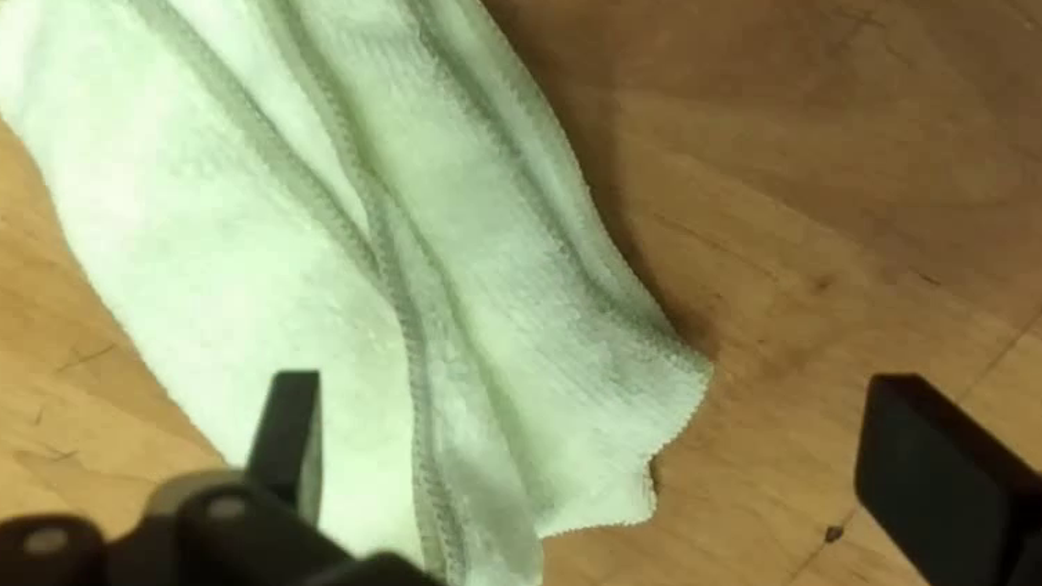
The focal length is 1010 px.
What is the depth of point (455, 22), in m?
0.228
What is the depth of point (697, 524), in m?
0.302
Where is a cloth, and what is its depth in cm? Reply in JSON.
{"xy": [267, 94], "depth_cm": 22.6}
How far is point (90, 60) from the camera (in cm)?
23.1
